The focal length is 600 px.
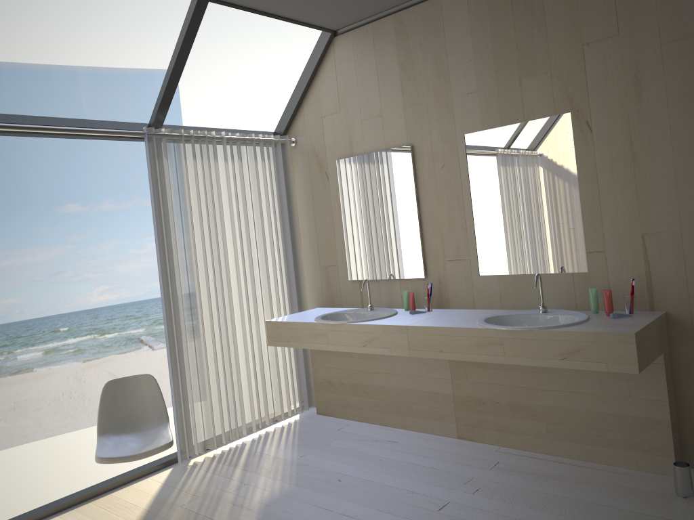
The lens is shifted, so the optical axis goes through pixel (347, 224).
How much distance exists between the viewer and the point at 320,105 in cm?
441

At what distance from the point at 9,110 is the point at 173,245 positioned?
10775 mm

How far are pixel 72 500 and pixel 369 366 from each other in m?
1.92

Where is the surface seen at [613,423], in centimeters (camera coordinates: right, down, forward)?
(135, 101, 304)

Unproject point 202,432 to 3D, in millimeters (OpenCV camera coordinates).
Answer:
(-910, 1322, 3791)

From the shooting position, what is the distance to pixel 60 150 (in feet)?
42.4

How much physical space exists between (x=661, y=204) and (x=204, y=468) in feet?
9.71

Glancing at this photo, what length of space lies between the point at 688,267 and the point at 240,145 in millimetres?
2836

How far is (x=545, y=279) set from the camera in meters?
3.37

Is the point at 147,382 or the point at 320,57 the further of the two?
the point at 320,57

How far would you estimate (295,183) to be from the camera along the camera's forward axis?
464 cm

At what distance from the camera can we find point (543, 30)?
10.8ft

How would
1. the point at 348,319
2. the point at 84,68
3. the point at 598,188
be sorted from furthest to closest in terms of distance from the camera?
the point at 84,68, the point at 348,319, the point at 598,188

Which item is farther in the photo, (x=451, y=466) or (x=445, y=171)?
(x=445, y=171)

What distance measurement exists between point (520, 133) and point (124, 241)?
11.8 metres

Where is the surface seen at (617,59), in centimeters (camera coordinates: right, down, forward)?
(137, -83, 305)

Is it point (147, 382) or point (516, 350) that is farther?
point (147, 382)

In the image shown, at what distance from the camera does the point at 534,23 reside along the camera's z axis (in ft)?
10.9

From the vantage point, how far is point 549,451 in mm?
3280

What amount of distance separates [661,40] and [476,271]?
1576 millimetres

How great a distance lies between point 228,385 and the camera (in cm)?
400

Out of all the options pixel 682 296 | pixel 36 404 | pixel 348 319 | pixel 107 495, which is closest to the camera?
pixel 682 296

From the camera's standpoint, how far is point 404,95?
3.91 metres
